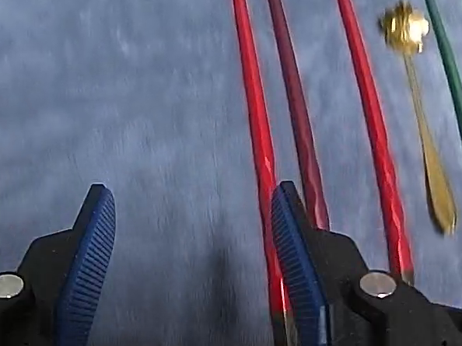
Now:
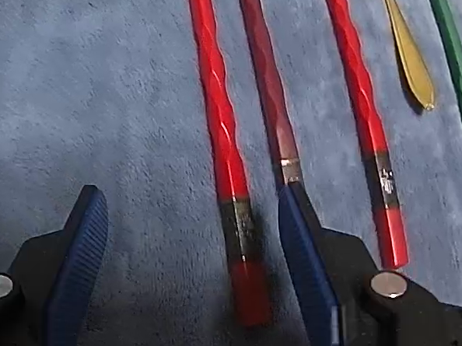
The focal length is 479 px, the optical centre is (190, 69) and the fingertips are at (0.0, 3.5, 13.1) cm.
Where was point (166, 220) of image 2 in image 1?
[227, 329]
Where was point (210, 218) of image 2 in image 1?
[263, 327]
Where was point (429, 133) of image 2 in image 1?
[449, 250]
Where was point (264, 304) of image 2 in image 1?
out of view
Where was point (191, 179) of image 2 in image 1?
[249, 294]
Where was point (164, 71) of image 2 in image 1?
[229, 200]
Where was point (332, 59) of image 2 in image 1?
[370, 186]
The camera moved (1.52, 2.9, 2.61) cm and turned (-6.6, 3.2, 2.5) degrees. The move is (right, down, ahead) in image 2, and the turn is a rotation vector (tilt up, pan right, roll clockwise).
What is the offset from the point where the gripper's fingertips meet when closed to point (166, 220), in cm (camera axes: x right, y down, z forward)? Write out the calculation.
Same point in image 1: (227, 329)
Lens distortion: too large to triangulate
Depth by eye ≈ 13.9 cm
Right of the camera = (x - centre x) * depth / focal length = (166 - 190) * 13.9 / 479 = -0.7 cm
Down from the camera = (y - centre y) * depth / focal length = (220 - 69) * 13.9 / 479 = 4.4 cm
Offset = (right, down, depth) - fingertips = (-0.7, 4.4, 13.9) - (0.0, 3.5, 13.1) = (-0.7, 0.9, 0.8) cm
If I closed now, would that point be between the fingertips? maybe
